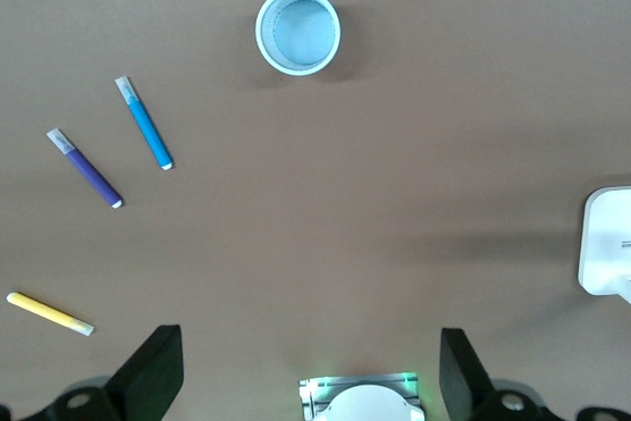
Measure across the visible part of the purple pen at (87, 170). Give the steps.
Physical size ~ 13.5 cm
Edges: (51, 130), (120, 206)
Size in pixels = sqrt((120 - 51)**2 + (206 - 130)**2) = 103 px
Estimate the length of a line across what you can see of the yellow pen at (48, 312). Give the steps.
Physical size ~ 13.4 cm
Edges: (8, 294), (91, 331)
Size in pixels = sqrt((91 - 8)**2 + (331 - 294)**2) = 91 px
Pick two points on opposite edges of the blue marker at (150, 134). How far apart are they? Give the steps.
Physical size ~ 13.4 cm
Edges: (120, 77), (168, 168)
Size in pixels = sqrt((168 - 120)**2 + (168 - 77)**2) = 103 px
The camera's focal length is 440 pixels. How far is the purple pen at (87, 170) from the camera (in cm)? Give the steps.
Depth = focal length * physical size / size in pixels = 440 * 13.5 / 103 = 57.7 cm
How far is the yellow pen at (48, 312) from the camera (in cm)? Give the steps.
Depth = focal length * physical size / size in pixels = 440 * 13.4 / 91 = 64.8 cm
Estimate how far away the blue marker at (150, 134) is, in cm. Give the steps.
Depth = focal length * physical size / size in pixels = 440 * 13.4 / 103 = 57.2 cm
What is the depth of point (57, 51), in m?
0.56
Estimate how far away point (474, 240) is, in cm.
64.5
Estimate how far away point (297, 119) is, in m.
0.59
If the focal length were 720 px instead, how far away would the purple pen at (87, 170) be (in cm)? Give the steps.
Depth = focal length * physical size / size in pixels = 720 * 13.5 / 103 = 94.4 cm
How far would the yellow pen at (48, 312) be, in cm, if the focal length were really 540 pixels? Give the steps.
Depth = focal length * physical size / size in pixels = 540 * 13.4 / 91 = 79.5 cm
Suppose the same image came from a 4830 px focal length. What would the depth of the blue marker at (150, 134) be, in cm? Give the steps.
Depth = focal length * physical size / size in pixels = 4830 * 13.4 / 103 = 628.4 cm
